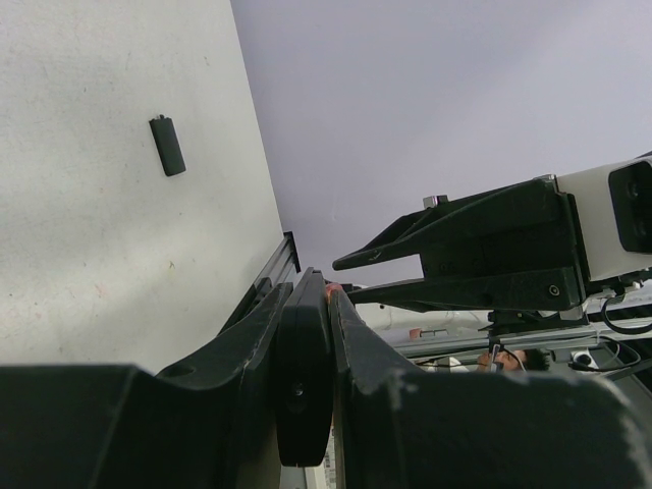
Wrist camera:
From the camera, how far is the point at (334, 221), in meters?
=> I'd say 0.817 m.
For this image, determine the depth of the point at (514, 302). (in meters)
=> 0.213 m, roughly.
Depth of the point at (586, 335) from the viewer, in meters?
=> That's 0.807 m.
Give the depth of the point at (193, 365) relative to the camera. (in meters)
=> It's about 0.074 m away.
Find the real distance, not the image one, between the point at (286, 271) and the point at (586, 335). (in meters)
=> Around 0.622 m.
How far does the point at (38, 327) sit from the point at (514, 302), in meters?
=> Looks like 0.274 m.
Please tell me whether the point at (286, 271) or the point at (38, 327) is farther from the camera.
=> The point at (286, 271) is further.
depth from camera for the point at (571, 356)
(in meters)
=> About 0.819 m from the camera.
